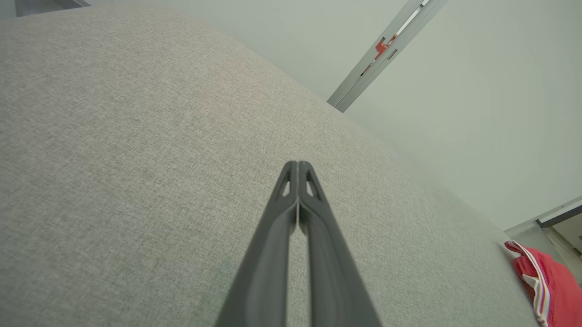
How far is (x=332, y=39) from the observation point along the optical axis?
0.644 meters

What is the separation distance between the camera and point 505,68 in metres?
0.597

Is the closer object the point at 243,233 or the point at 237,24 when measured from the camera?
the point at 243,233

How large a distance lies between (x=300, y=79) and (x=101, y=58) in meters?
0.586

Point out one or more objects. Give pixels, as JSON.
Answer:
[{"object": "garment", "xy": [548, 290]}]

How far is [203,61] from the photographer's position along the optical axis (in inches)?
11.39

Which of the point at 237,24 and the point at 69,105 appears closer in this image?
the point at 69,105

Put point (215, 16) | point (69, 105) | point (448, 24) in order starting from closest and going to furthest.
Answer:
point (69, 105)
point (448, 24)
point (215, 16)

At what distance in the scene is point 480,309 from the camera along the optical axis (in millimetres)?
268

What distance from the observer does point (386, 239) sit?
0.827 feet

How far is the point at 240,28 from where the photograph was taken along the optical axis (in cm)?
67.0

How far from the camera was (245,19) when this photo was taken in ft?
2.142

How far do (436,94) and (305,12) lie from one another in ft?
1.525

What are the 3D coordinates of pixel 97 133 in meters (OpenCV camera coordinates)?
(-0.144, -0.016, 0.161)

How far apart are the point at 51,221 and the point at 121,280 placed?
0.174 ft

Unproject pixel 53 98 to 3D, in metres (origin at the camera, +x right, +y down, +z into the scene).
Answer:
(-0.181, -0.043, 0.160)

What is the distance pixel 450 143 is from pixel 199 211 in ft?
2.845

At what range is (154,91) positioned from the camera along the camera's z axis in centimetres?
21.4
